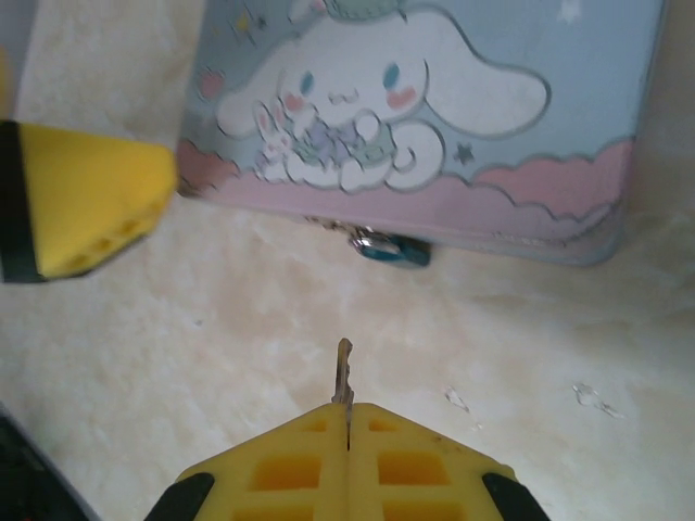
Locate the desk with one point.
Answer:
[217, 326]

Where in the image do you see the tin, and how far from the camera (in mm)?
[456, 98], 119 mm

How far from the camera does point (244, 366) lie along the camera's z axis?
258mm

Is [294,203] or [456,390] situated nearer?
[294,203]

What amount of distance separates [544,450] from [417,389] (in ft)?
0.185

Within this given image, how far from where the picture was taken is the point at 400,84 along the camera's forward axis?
130 millimetres

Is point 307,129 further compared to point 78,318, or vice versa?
point 78,318

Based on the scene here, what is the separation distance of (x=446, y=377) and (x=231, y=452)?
13.5 cm

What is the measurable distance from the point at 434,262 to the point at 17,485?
0.419 m

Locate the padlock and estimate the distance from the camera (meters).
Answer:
(391,250), 0.177 meters

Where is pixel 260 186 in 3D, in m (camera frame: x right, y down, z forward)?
(-0.033, -0.029, 0.159)

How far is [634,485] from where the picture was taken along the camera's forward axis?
0.147m

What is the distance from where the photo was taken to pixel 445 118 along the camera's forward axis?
120 millimetres

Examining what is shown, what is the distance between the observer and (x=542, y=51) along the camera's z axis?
0.351ft

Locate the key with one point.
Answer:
(344, 375)

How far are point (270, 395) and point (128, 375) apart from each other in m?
0.149

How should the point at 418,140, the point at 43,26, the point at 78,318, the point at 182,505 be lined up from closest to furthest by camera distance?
the point at 182,505 → the point at 418,140 → the point at 78,318 → the point at 43,26

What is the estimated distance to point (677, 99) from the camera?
15.2cm

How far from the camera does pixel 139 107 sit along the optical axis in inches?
14.19

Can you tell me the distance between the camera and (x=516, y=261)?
17.7cm

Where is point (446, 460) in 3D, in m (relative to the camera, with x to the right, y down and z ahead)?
(0.016, 0.031, 0.068)
